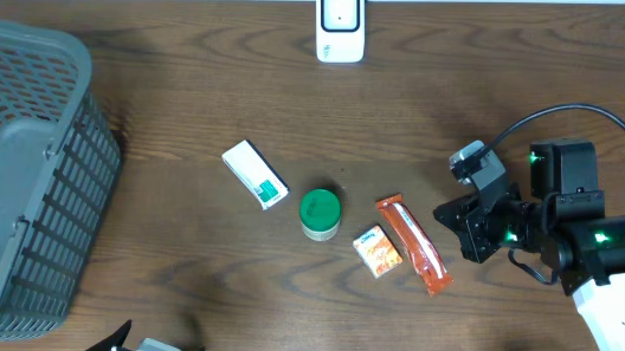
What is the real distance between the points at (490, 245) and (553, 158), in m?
0.14
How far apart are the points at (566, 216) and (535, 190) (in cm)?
4.6
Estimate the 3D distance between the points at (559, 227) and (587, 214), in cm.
4.9
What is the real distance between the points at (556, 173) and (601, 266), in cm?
11.1
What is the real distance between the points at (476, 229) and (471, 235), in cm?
1.0
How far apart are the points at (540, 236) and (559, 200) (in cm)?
4.2
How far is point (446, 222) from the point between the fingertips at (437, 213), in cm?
2.4
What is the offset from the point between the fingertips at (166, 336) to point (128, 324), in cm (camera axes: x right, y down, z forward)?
-3.5, -1.8, -1.9
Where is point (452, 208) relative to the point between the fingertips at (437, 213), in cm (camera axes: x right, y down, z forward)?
0.8, -0.8, -5.2
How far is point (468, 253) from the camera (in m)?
0.65
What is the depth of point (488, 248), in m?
0.65
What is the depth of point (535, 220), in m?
0.59
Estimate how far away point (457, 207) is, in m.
0.67
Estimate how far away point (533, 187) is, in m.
0.58
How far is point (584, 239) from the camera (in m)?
0.49
